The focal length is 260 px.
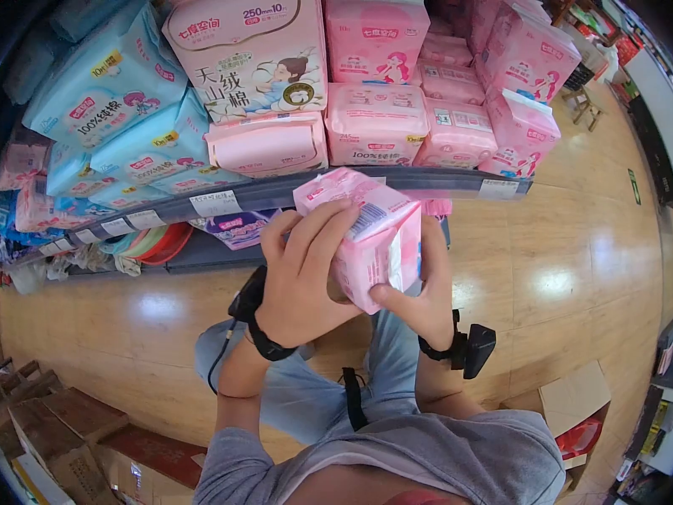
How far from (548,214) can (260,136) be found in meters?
1.218

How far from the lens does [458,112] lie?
22.5cm

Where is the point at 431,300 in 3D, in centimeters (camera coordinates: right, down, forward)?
(8.6, 4.3, 22.0)

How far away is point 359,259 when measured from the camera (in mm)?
175

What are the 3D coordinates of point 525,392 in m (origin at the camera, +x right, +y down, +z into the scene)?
(0.790, 0.566, 0.735)

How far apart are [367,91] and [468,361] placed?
0.299 m

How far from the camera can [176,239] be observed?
0.650m

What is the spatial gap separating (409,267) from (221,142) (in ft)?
0.626

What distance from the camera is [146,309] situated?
0.853 m

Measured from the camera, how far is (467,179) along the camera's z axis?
0.303 meters

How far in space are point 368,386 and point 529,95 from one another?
0.614m

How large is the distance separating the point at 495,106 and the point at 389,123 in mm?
132

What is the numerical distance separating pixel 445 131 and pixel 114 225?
510mm

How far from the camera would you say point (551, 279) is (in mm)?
797

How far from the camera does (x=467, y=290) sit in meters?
0.814

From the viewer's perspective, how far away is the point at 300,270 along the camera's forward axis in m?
0.184

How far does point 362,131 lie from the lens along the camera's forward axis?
0.742ft

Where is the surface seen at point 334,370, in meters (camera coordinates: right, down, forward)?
(-0.007, 0.423, 0.858)
